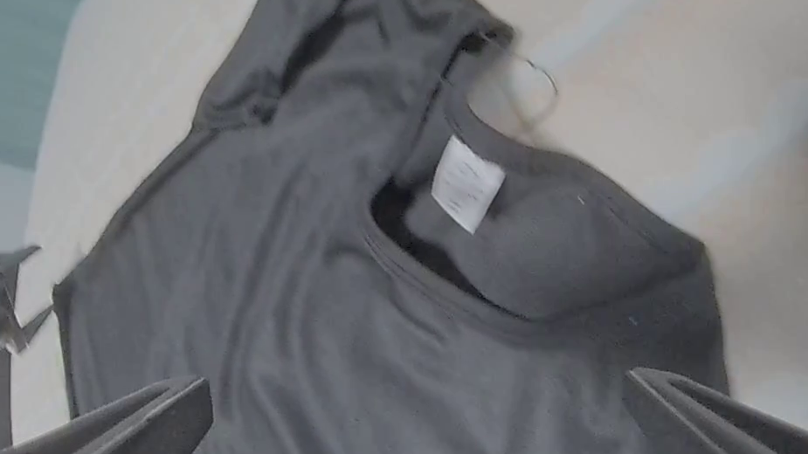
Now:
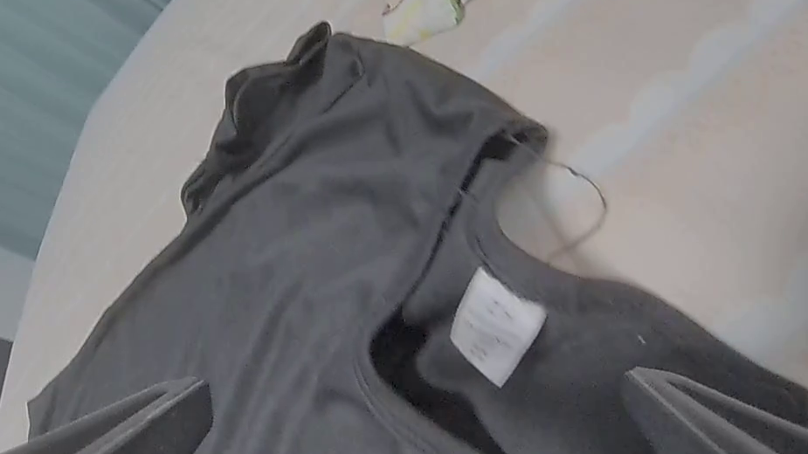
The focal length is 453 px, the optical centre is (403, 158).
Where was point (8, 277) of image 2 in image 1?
[8, 191]
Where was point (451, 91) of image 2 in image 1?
out of view
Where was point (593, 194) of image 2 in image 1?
[547, 83]
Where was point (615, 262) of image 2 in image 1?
[562, 139]
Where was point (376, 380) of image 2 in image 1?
[376, 231]
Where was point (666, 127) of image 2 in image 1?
[612, 31]
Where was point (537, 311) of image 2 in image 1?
[498, 171]
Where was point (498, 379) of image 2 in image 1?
[469, 226]
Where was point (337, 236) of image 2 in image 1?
[336, 120]
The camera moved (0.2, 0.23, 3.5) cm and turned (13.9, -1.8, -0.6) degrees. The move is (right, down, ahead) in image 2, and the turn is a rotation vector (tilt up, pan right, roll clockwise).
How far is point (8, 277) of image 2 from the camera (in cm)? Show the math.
Same point in image 1: (8, 191)
Lens distortion: too large to triangulate
Depth ≈ 182.2 cm
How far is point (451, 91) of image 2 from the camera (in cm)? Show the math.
Same point in image 1: out of view, so can't triangulate
Depth ≈ 19.8 cm
